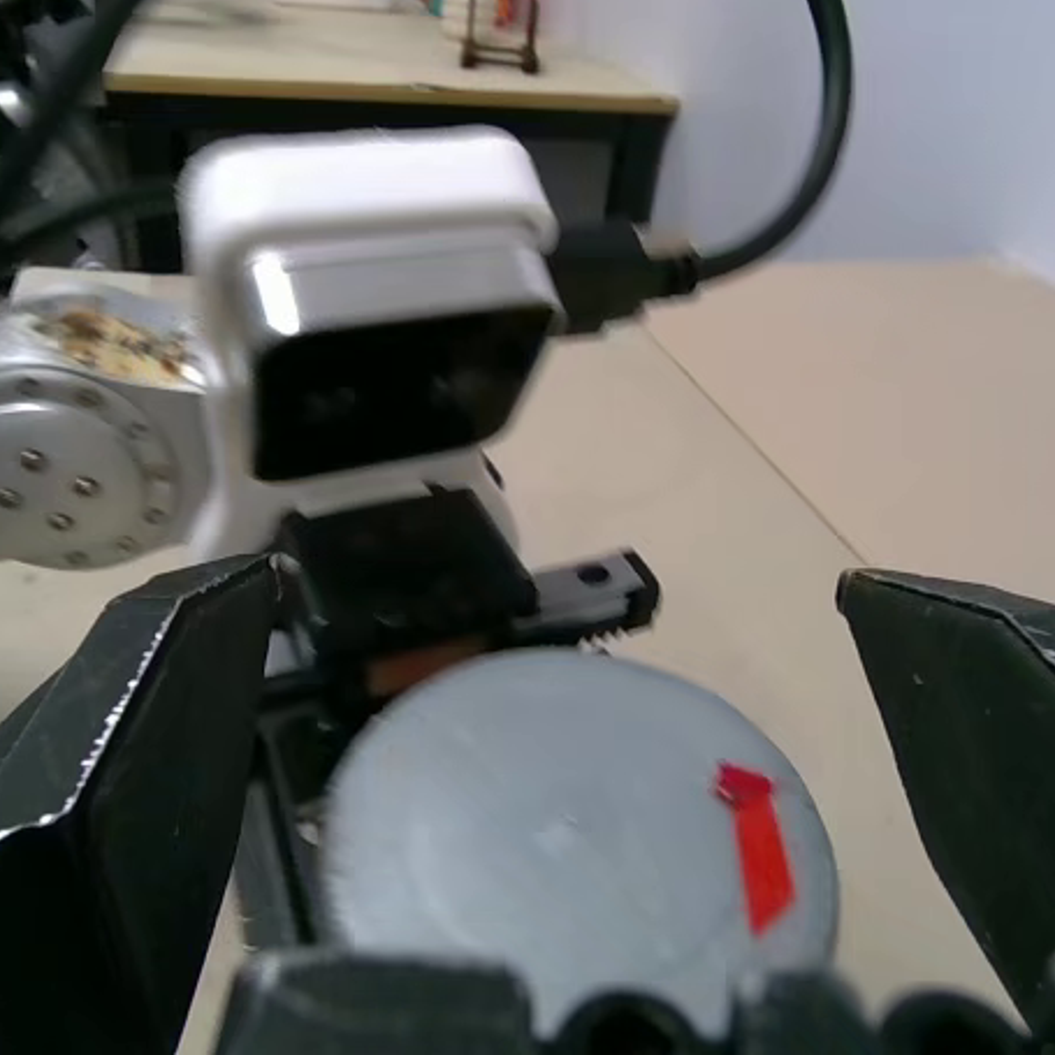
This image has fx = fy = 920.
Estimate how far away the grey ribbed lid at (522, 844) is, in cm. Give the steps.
True size ≈ 5.1 cm
Edge pixels: (321, 844), (828, 844)
Size in the image = 828 - 321 = 507 px
Depth = focal length * true size / size in the image = 920 * 5.1 / 507 = 9.3 cm
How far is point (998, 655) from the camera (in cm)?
7.7
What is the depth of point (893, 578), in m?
0.10
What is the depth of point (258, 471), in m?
0.15
